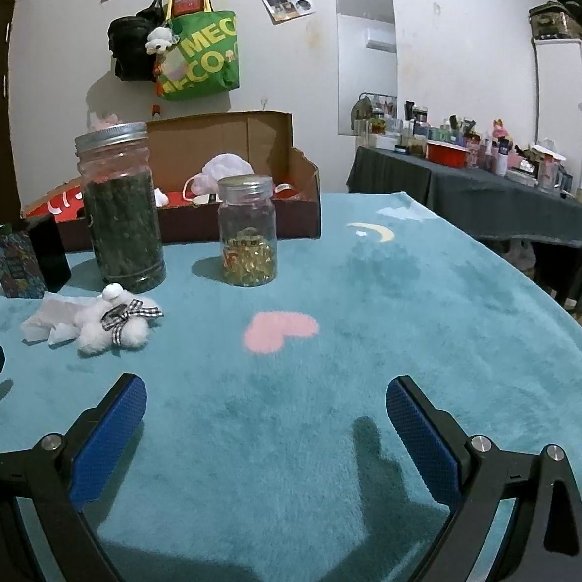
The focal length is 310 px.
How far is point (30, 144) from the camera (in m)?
1.143
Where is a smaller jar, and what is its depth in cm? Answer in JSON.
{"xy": [246, 214], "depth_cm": 20.5}
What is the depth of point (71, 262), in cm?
28.1
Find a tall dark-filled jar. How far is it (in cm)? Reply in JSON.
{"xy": [119, 203], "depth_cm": 18.8}
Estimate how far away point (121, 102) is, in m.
1.102
